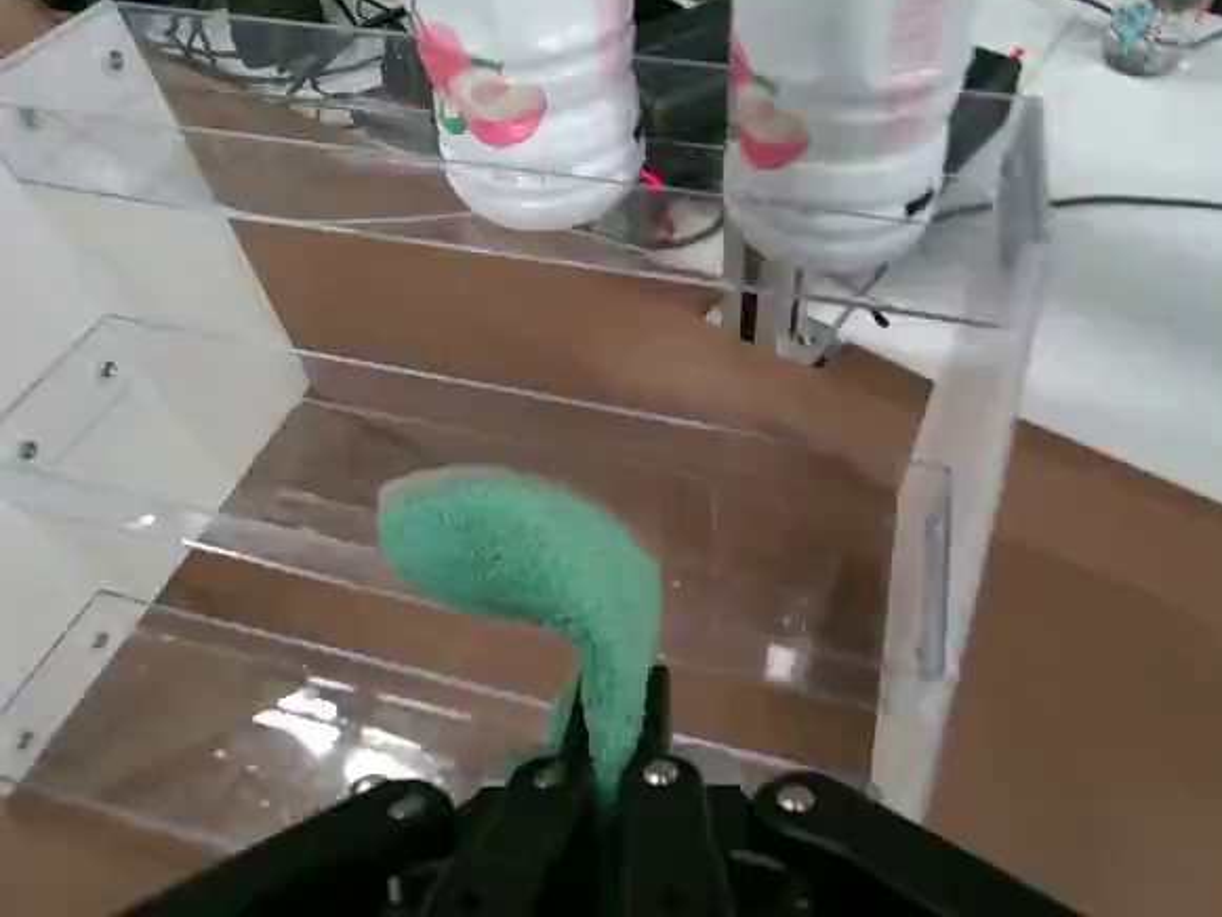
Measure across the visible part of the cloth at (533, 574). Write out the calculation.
Real size: about 5.6 cm
Endpoints: (436, 470), (645, 695)
Apparent size = sqrt((645 - 436)^2 + (695 - 470)^2) = 307 px
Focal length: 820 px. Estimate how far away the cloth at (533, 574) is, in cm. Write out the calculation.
Distance = focal length * real size / apparent size = 820 * 5.6 / 307 = 15.0 cm
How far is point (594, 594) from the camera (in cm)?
13.9
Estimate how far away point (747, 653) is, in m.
0.368
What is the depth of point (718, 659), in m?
0.366
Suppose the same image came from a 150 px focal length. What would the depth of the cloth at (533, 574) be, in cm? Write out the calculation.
Distance = focal length * real size / apparent size = 150 * 5.6 / 307 = 2.7 cm
